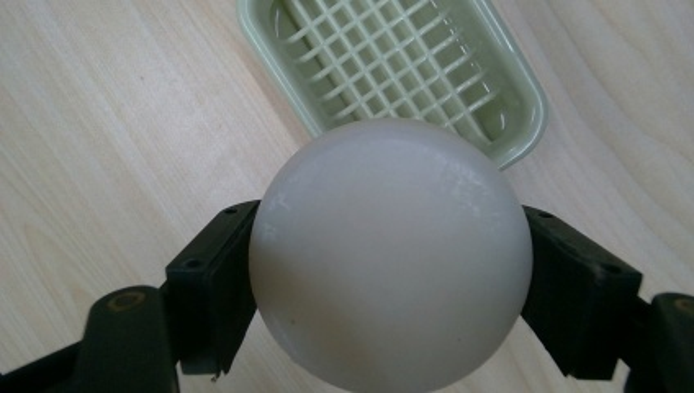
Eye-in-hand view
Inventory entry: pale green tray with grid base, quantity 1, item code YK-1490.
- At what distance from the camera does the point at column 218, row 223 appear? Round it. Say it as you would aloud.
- three inches
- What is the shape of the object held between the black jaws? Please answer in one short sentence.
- The object is round, like a sphere.
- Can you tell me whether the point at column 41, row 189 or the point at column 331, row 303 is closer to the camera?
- the point at column 331, row 303
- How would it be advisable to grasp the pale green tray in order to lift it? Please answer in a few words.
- Grip it by its raised rim.
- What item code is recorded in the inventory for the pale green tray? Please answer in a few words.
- Item code YK-1490
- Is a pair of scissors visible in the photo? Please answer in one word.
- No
